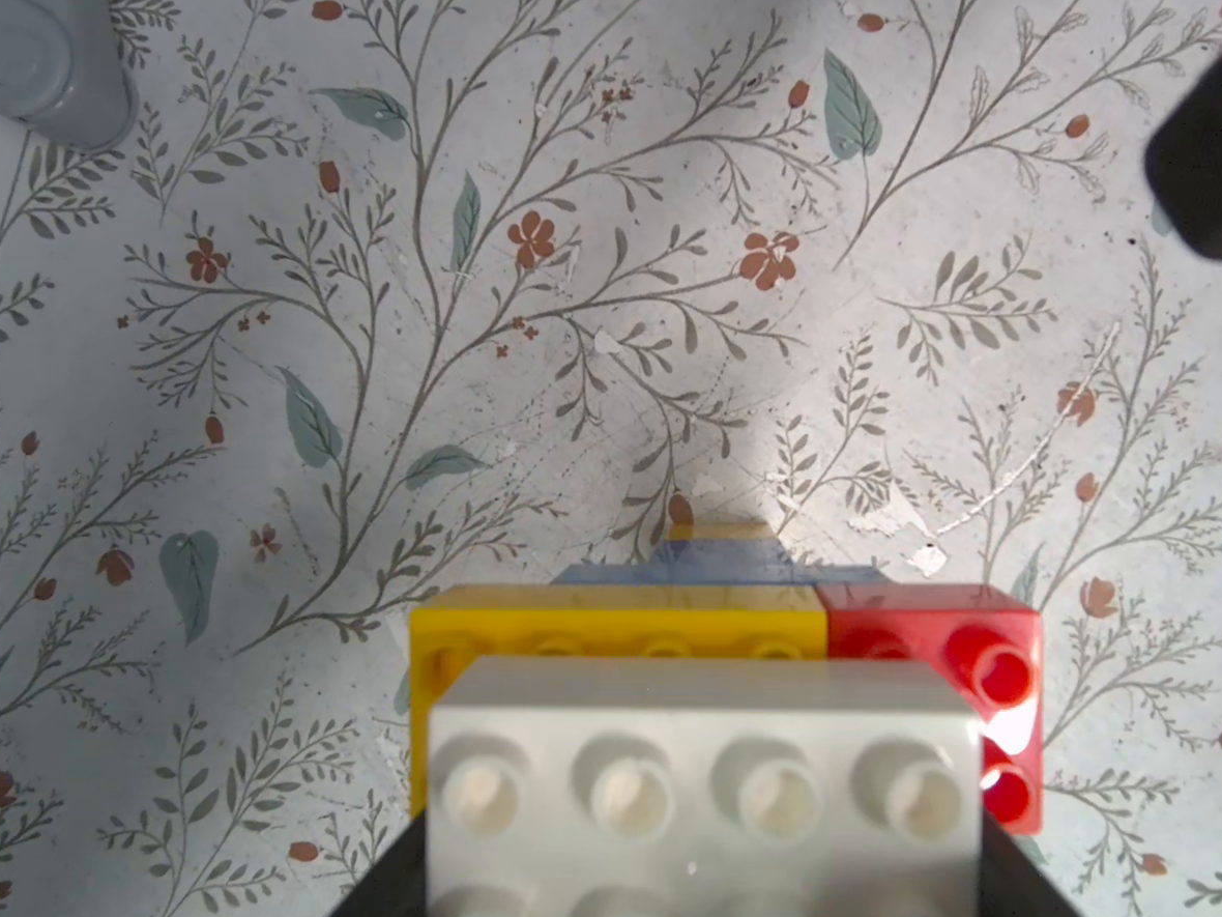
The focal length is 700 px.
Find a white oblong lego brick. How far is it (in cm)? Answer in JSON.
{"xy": [907, 790], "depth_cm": 7.8}
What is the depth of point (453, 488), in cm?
22.3
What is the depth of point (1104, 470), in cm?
21.8
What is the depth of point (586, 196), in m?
0.223
